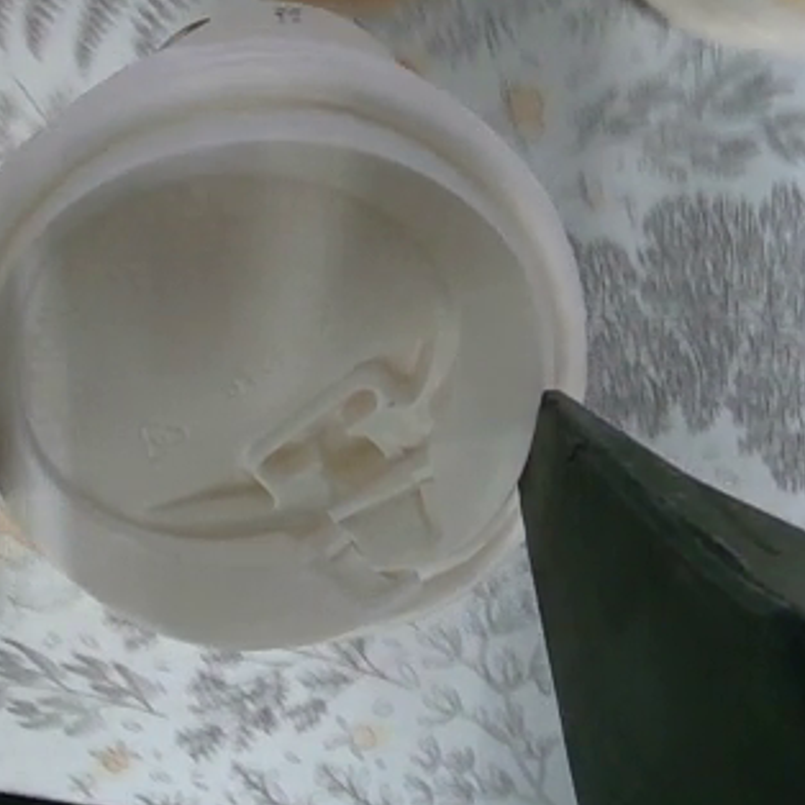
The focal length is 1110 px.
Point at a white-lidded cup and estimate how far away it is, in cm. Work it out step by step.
Pixel: (270, 303)
Edge pixels: (81, 97), (460, 591)
Span in pixels = √((460 - 81)² + (591 - 97)²) = 623 px
Physical span ≈ 8.6 cm
Distance from the camera = focal length × physical span / span in pixels = 1110 × 8.6 / 623 = 15.3 cm
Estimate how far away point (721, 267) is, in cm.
36.5
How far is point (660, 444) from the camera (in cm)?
37.7
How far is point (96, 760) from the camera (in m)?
0.424
